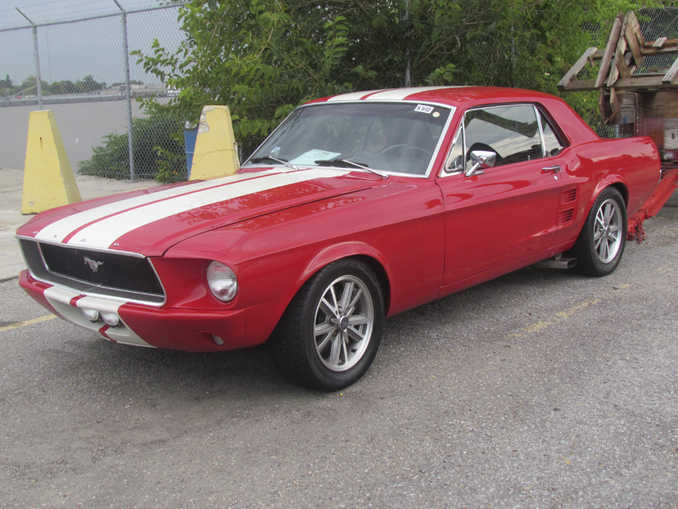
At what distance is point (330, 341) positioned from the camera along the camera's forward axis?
3.19m

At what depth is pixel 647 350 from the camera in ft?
11.7

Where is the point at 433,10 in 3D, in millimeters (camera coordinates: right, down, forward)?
(1040, -2683, 7004)

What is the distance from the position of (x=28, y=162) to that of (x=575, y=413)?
6991 mm

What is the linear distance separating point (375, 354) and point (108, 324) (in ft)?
4.46

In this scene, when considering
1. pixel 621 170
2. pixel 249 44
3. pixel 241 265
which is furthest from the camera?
pixel 249 44

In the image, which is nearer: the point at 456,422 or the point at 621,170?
the point at 456,422

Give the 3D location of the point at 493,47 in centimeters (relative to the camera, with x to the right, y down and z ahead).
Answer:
(184, -247, 757)

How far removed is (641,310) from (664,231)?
2.94 m

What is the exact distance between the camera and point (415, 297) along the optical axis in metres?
3.55

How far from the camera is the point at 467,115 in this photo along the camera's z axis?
13.0 feet

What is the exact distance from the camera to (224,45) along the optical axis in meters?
7.16

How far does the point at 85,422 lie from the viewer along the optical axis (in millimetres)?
2879

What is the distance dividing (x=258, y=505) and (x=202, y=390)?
3.34 ft

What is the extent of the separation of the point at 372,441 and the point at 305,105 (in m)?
2.64

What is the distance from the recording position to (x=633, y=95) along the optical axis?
23.6ft

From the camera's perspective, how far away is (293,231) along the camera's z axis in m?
2.86

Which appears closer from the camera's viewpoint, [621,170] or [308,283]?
[308,283]

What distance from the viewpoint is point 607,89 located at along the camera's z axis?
6887 millimetres

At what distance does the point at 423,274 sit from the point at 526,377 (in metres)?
0.76

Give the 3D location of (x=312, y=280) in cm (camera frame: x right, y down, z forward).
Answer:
(-12, 12, 294)

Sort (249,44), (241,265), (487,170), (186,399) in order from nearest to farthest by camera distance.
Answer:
(241,265) → (186,399) → (487,170) → (249,44)

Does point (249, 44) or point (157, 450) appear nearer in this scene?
point (157, 450)
